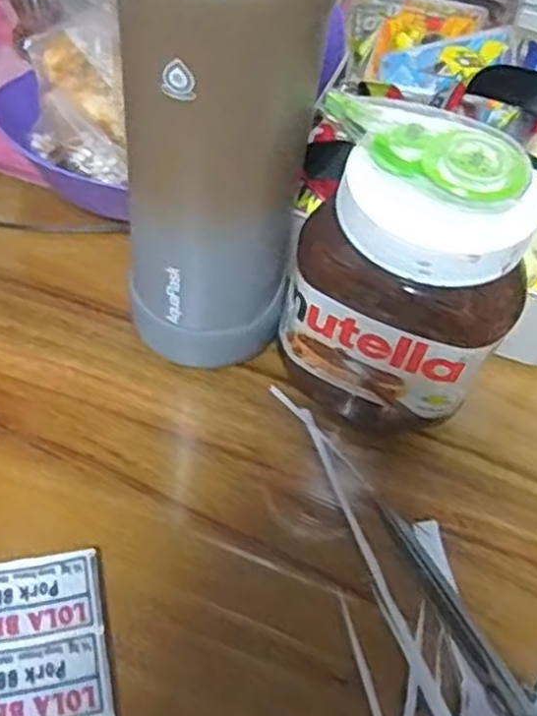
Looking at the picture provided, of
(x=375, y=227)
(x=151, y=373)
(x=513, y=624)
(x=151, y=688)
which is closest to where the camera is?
(x=375, y=227)

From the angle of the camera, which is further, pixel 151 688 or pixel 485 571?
pixel 485 571

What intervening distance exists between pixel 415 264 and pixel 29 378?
243 mm

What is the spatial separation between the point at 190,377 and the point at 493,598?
0.201 m

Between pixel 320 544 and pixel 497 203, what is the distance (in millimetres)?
193

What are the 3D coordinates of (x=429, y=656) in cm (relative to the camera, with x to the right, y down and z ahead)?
(7.5, 14.3, 37.4)

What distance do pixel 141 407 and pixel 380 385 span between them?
0.452ft

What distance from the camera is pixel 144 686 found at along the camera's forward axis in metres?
0.349

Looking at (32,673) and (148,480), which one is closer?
(32,673)

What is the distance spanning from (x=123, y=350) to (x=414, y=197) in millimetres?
211

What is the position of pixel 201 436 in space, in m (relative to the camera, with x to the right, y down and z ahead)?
(-0.040, 0.045, 0.427)

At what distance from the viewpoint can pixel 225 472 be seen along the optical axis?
1.366 ft

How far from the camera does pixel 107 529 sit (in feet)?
1.269

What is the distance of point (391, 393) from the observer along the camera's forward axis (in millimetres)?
400

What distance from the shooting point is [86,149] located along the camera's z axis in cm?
42.9

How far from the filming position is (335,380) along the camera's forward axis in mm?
412

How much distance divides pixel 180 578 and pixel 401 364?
0.509 ft

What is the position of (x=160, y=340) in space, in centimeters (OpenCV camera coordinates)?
(-6.5, -1.0, 43.4)

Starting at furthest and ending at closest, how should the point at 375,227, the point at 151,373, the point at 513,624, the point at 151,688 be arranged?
the point at 151,373
the point at 513,624
the point at 151,688
the point at 375,227

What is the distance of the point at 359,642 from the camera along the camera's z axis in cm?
36.9

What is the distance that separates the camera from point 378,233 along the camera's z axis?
0.316 meters

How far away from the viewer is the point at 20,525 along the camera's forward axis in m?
0.381

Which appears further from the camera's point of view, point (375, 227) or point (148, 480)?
point (148, 480)
